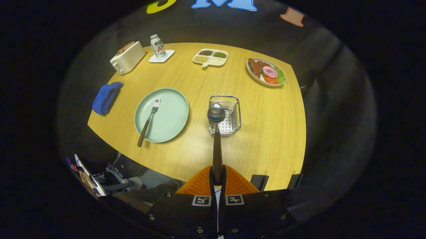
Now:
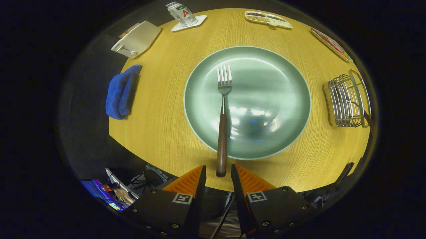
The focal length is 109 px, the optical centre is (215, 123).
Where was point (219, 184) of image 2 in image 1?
[142, 161]
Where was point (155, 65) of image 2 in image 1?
[131, 87]
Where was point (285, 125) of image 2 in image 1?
[174, 130]
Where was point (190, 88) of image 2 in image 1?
[140, 107]
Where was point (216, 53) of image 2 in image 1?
[156, 91]
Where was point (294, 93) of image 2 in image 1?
[185, 114]
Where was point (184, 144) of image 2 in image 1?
[130, 135]
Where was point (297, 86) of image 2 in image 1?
[187, 110]
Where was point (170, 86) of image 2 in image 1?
[133, 103]
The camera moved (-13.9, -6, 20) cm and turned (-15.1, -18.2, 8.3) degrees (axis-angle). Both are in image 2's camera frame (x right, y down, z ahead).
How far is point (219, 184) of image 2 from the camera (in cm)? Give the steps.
Match in image 1: (142, 161)
Lens distortion: too large to triangulate
Depth by eye ≈ 19.8 cm
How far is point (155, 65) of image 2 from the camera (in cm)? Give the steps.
Match in image 1: (131, 87)
Lens distortion: too large to triangulate
Depth by eye ≈ 26.2 cm
